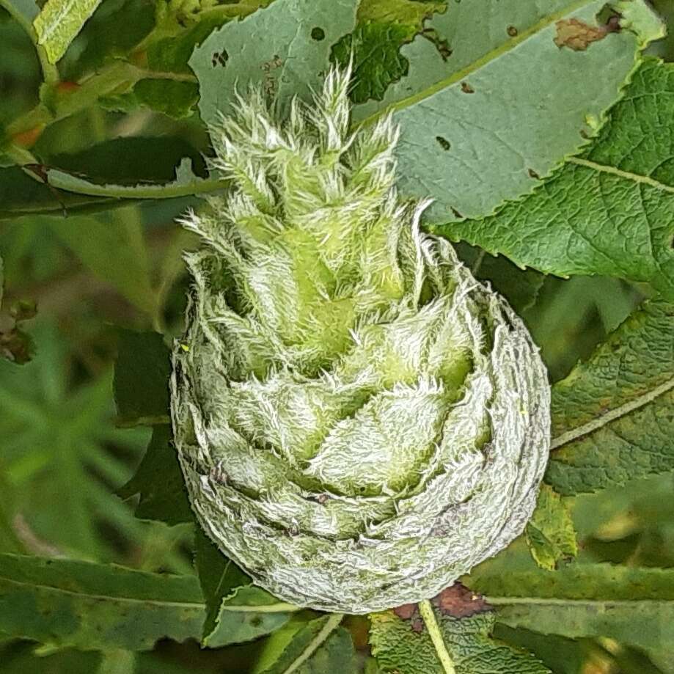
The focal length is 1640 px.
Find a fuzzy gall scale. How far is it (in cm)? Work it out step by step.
Location: (347, 374)
Edge pixels: (259, 92), (409, 601)
Apparent size = sqrt((409 - 259)**2 + (601 - 92)**2) = 531 px
Real size ~ 3.2 cm
Depth = focal length * real size / apparent size = 1640 * 3.2 / 531 = 9.9 cm
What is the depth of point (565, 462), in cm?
12.0
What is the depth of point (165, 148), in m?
0.125
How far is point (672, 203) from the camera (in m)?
0.105
